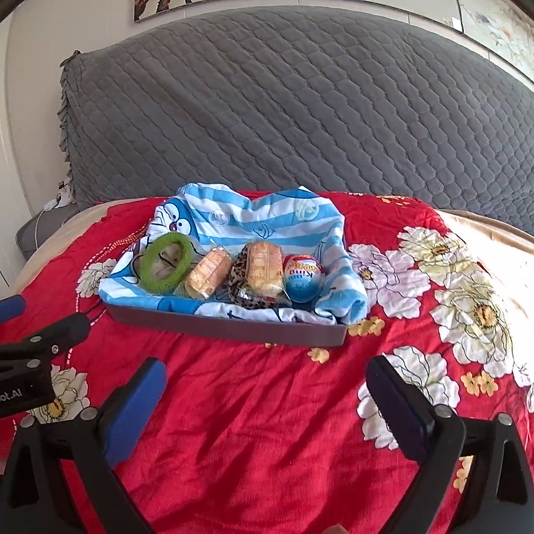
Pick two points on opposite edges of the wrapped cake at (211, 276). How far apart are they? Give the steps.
True span ≈ 3.9 cm
Endpoints: (197, 264), (220, 284)
Span in the image = √((220 − 197)² + (284 − 264)²) = 30 px
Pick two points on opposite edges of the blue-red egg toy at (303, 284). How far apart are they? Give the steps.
True span ≈ 5.7 cm
Endpoints: (303, 254), (303, 303)
Span in the image = 303 − 254 = 49 px
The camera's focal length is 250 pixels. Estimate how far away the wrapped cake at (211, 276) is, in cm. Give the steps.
Depth = focal length × true span / span in the image = 250 × 3.9 / 30 = 32.5 cm
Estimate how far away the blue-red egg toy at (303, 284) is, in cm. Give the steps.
Depth = focal length × true span / span in the image = 250 × 5.7 / 49 = 29.1 cm
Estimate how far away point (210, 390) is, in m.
0.231
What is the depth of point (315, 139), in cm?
54.5
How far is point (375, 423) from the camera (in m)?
0.183
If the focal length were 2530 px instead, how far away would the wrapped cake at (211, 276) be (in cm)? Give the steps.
Depth = focal length × true span / span in the image = 2530 × 3.9 / 30 = 328.9 cm
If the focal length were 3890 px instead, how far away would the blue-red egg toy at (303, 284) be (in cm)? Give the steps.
Depth = focal length × true span / span in the image = 3890 × 5.7 / 49 = 452.5 cm
